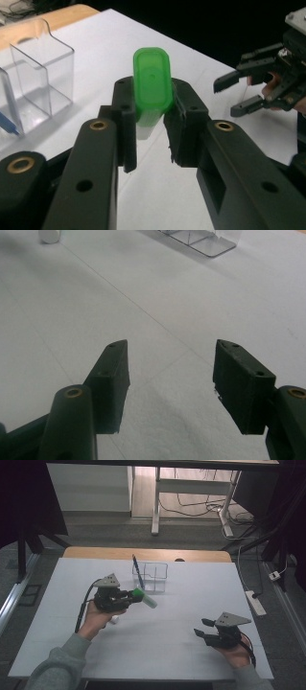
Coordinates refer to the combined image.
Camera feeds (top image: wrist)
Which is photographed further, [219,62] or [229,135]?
[219,62]

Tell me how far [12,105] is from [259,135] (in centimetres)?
36.0

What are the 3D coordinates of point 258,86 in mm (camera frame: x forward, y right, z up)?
(472, 229, 62)

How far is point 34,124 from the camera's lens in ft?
0.799

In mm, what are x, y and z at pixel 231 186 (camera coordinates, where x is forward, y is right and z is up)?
(62, 23, -21)

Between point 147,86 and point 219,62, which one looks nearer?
point 147,86

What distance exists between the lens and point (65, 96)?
0.882 ft

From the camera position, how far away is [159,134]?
300 millimetres

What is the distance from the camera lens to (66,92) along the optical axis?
265mm

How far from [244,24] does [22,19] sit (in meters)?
1.578

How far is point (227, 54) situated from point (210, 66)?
0.684 m

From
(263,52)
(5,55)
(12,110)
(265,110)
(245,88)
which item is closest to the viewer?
(12,110)

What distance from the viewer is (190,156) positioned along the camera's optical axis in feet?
0.303

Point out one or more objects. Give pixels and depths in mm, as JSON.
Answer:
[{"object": "marker", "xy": [152, 86], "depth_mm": 93}, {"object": "holder", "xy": [19, 90], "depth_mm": 193}]

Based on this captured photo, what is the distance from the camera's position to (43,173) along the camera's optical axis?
0.059 metres

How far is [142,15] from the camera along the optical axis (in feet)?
4.043

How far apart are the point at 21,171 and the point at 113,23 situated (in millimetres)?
508

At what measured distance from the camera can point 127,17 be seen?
0.541 m
